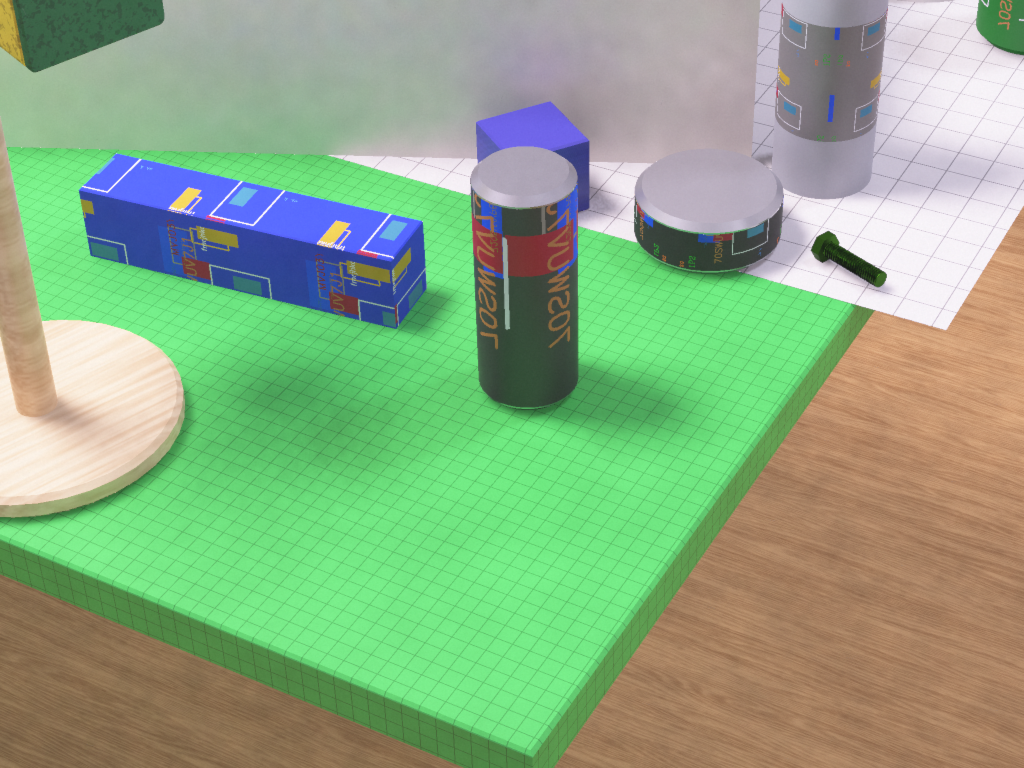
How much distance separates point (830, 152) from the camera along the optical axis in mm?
1234

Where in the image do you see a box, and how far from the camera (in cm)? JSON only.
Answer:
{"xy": [256, 239], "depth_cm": 116.6}

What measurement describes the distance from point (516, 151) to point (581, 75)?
0.215 metres

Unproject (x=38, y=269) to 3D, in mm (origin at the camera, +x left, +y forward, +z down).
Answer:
(273, 1218, -66)

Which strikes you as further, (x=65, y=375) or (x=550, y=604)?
(x=65, y=375)

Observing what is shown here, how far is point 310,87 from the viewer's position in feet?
4.188

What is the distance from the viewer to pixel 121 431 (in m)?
1.080

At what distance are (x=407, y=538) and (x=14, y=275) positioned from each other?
23.2cm

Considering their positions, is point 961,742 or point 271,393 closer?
point 271,393

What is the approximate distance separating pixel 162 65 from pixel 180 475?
0.316 m

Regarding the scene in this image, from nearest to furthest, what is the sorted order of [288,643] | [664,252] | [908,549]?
[288,643] < [664,252] < [908,549]

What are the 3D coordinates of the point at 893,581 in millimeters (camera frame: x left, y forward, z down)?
(-418, 2319, 217)

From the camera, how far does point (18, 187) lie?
50.63 inches

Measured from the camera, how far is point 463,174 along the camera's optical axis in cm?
128.5

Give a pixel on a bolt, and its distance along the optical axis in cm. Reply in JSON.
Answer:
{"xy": [846, 259], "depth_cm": 118.8}

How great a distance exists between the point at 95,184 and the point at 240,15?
13.8cm

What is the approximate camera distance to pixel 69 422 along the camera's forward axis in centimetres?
108.7

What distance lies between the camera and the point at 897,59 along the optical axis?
4.528ft

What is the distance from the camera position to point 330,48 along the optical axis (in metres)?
1.258
